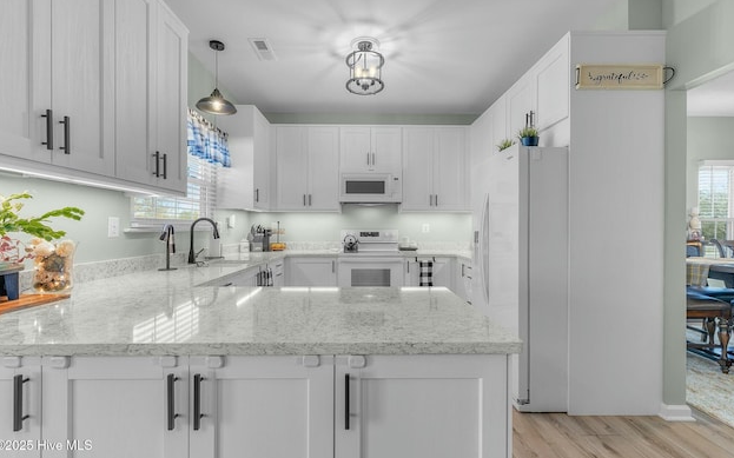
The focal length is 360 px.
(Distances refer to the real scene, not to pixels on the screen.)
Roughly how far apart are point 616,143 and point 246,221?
3.72 m

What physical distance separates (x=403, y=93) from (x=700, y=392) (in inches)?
142

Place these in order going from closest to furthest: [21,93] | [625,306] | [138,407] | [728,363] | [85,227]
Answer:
[138,407] → [21,93] → [85,227] → [625,306] → [728,363]

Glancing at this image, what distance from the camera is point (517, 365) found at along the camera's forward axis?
7.82 feet

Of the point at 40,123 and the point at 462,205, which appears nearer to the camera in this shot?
the point at 40,123

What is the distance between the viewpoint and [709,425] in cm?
222

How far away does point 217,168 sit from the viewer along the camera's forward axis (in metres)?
3.69

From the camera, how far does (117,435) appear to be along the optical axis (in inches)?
36.2

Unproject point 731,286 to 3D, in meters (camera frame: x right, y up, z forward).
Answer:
(3.70, -0.59, 3.66)

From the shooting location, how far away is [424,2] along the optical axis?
2414 millimetres

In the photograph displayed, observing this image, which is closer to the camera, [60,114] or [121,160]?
[60,114]

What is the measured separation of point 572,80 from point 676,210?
1062 millimetres

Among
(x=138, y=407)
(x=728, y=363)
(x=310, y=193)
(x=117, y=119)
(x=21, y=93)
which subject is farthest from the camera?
(x=310, y=193)

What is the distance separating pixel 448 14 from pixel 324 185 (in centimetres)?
236

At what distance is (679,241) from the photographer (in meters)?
2.30

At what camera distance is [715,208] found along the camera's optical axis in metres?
4.87

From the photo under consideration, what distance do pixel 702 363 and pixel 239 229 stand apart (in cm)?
470

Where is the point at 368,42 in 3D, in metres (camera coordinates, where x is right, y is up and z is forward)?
(0.01, 1.46, 2.85)

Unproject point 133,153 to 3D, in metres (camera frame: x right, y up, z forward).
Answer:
(-1.09, 0.35, 1.71)

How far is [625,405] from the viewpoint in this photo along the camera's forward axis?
7.60 feet

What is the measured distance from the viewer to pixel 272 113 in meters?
4.67

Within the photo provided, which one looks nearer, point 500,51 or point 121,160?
point 121,160

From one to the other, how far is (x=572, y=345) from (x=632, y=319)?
0.42m
